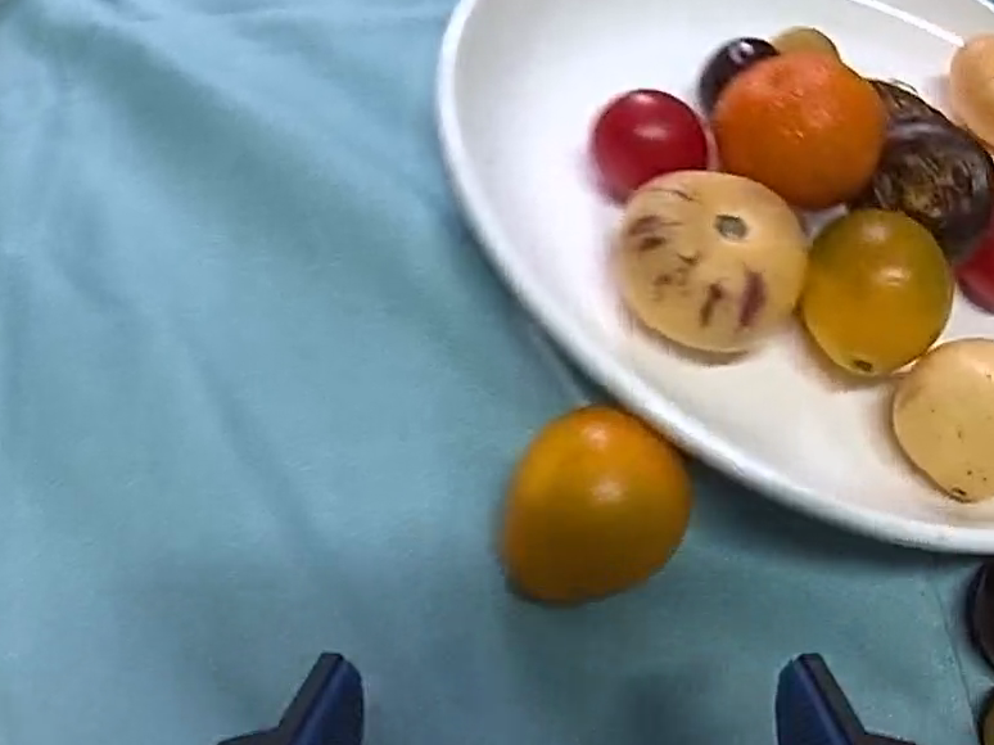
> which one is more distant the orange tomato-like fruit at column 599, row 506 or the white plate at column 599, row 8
The white plate is farther.
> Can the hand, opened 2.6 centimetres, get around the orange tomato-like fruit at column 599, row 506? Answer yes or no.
no
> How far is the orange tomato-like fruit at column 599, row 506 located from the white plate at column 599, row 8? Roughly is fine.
Roughly 18 centimetres in a straight line.
